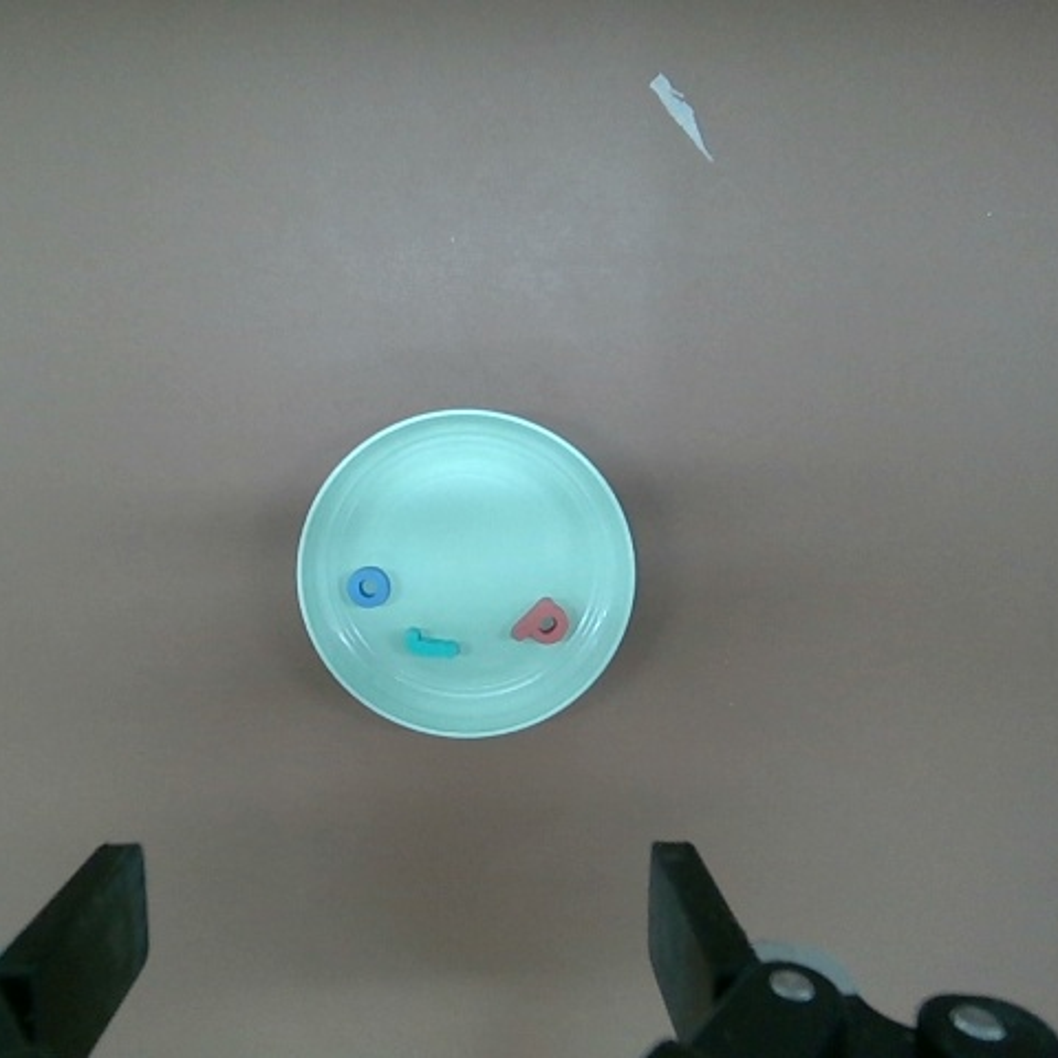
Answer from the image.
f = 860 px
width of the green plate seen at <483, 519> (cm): 19.6
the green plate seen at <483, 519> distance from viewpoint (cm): 51.4
